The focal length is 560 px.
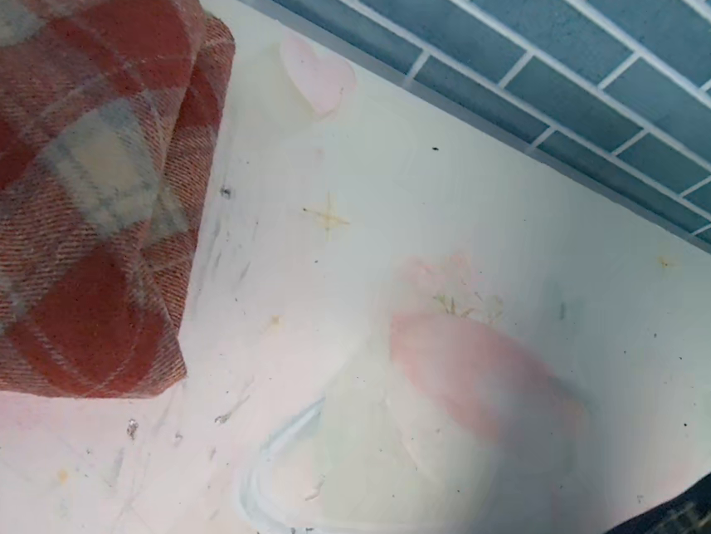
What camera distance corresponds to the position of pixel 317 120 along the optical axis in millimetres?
384

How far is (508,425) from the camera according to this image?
359mm

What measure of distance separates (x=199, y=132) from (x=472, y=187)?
0.200 meters

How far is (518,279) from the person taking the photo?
0.414 metres

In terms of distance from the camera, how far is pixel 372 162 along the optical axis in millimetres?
393

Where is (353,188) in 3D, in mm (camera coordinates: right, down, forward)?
(0, -43, 377)

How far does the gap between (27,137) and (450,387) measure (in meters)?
0.246

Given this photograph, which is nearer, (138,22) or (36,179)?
(36,179)

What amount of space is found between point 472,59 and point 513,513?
30.2cm

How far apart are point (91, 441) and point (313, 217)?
0.170 m

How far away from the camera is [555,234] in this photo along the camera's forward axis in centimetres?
45.2

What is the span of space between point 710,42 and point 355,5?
0.789 feet

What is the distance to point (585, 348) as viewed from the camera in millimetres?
420

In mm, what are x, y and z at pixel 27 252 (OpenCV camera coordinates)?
(-126, -2, 234)

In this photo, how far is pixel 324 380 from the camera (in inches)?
12.41

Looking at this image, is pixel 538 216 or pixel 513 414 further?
pixel 538 216

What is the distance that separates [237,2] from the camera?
394mm

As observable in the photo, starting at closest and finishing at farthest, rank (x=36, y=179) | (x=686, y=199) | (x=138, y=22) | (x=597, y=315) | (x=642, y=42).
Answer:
1. (x=36, y=179)
2. (x=138, y=22)
3. (x=642, y=42)
4. (x=597, y=315)
5. (x=686, y=199)

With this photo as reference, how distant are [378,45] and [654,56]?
193 mm

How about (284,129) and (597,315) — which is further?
(597,315)

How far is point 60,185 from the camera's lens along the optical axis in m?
0.242

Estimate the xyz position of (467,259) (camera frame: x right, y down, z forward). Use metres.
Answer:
(0.080, -0.002, 0.399)

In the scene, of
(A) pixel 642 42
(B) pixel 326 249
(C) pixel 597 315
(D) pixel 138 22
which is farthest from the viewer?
(C) pixel 597 315
